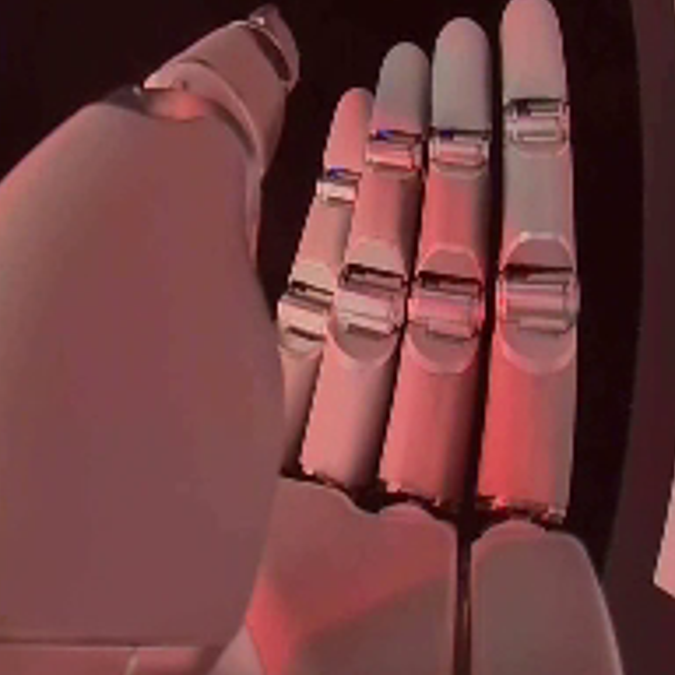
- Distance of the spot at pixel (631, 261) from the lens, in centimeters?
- About 54.5 centimeters
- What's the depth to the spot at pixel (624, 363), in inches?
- About 21.3 inches
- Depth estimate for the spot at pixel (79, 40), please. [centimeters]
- About 58.1 centimeters
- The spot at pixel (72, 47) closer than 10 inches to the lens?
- No
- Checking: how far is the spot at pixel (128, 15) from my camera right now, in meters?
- About 0.580 meters
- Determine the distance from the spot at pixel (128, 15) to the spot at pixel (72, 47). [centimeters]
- About 10.1 centimeters
